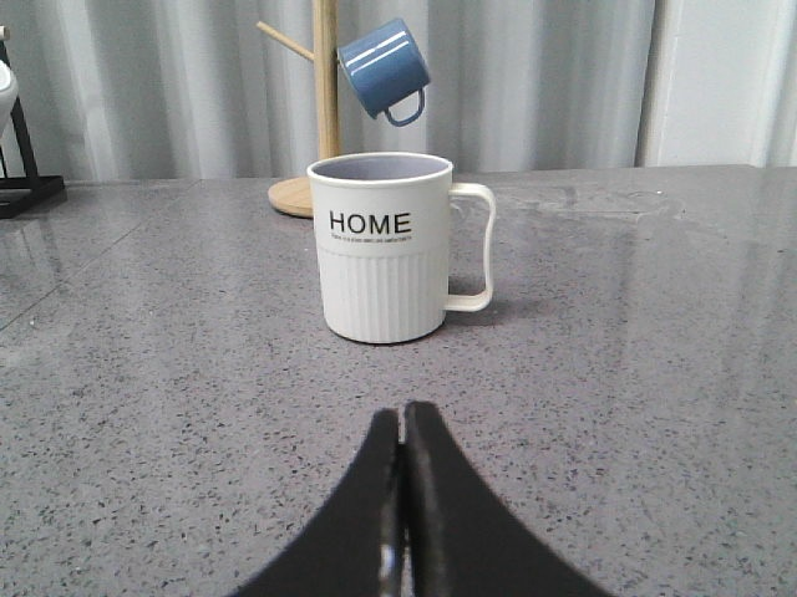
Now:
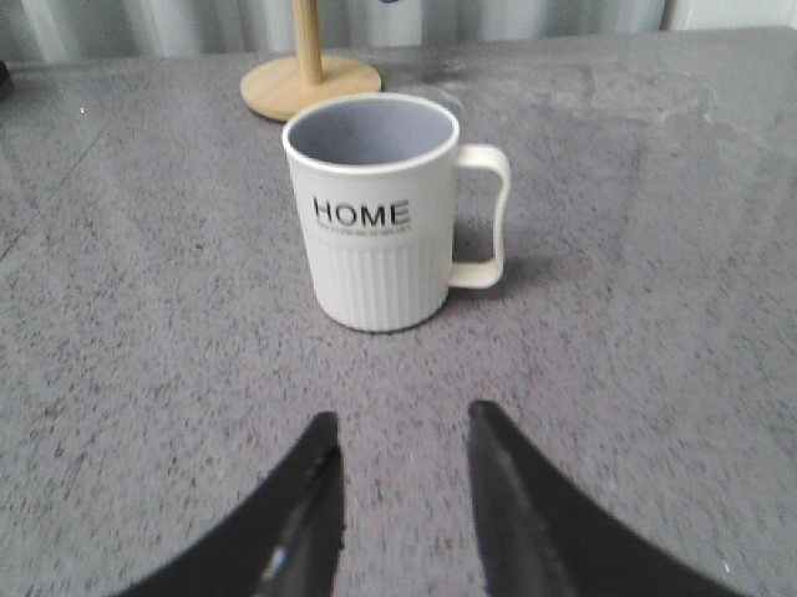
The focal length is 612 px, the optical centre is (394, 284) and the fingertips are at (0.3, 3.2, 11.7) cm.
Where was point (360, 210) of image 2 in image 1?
[368, 218]
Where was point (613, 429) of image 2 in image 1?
[593, 408]
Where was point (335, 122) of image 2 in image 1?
[350, 167]
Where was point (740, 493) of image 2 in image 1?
[710, 450]
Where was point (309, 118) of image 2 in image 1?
[329, 163]
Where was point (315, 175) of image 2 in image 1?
[332, 189]
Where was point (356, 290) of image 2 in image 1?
[362, 298]
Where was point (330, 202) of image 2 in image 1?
[344, 213]
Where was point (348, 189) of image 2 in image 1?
[359, 199]
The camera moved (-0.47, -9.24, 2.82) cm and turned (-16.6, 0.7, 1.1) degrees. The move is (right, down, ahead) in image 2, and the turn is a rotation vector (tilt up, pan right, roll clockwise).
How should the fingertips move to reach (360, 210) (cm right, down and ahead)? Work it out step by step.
Same point in image 1: (368, 218)
Lens distortion: small
Without the rotation = (368, 218) rotated by (16.6, -0.7, -1.1) degrees = (355, 28)
Parallax in y = 28 - 210 = -182 px
Pixels from centre = 28 - 284 = -256 px
Depth = (focal length × move down - pixels from centre × move ahead) / parallax = (612 × (-9.24) - (-256) × 2.82) / (-182) = (-5654.88 - (-721.92)) / (-182) = -4932.96 / (-182) = 27.1 cm
Right of the camera = (x - centre x) × depth / focal length = (360 - 394) × 27.1 / 612 = -1.5 cm
Down from the camera = (y - centre y) × depth / focal length = (210 - 284) × 27.1 / 612 = -3.3 cm
From the fingertips = (right, down, depth) - fingertips = (-1.5, -3.3, 27.1) - (0.3, 3.2, 11.7) = (-1.8, -6.5, 15.4) cm
Would the fingertips close on that exact spot? no
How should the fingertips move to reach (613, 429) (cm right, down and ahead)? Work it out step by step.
Same point in image 1: (593, 408)
Lens distortion: small
Without the rotation = (593, 408) rotated by (16.6, -0.7, -1.1) degrees = (582, 225)
Parallax in y = 225 - 429 = -204 px
Pixels from centre = 225 - 284 = -59 px
Depth = (focal length × move down - pixels from centre × move ahead) / parallax = (612 × (-9.24) - (-59) × 2.82) / (-204) = (-5654.88 - (-166.38)) / (-204) = -5488.5 / (-204) = 26.9 cm
Right of the camera = (x - centre x) × depth / focal length = (613 - 394) × 26.9 / 612 = 9.6 cm
Down from the camera = (y - centre y) × depth / focal length = (429 - 284) × 26.9 / 612 = 6.4 cm
From the fingertips = (right, down, depth) - fingertips = (9.6, 6.4, 26.9) - (0.3, 3.2, 11.7) = (9.3, 3.2, 15.2) cm
Would the fingertips close on that exact spot? no
